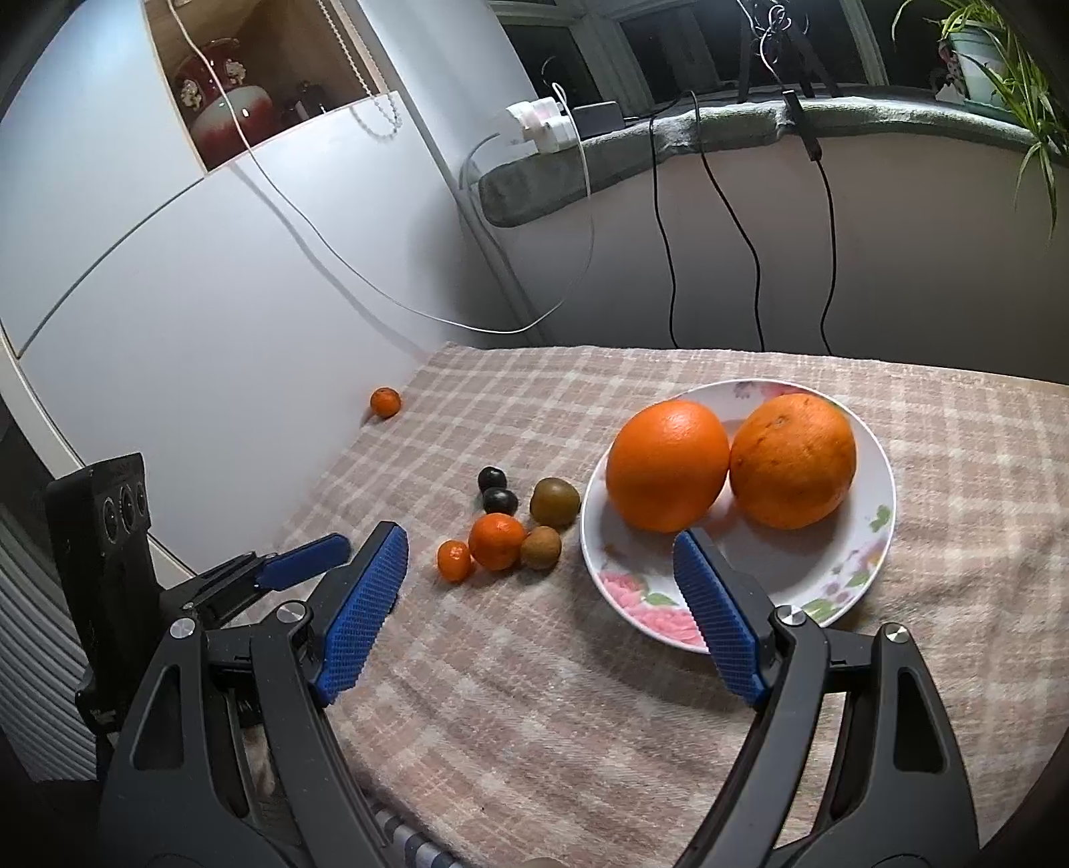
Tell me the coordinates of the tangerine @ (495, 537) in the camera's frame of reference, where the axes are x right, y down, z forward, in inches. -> (-1.0, 2.8, 9.7)
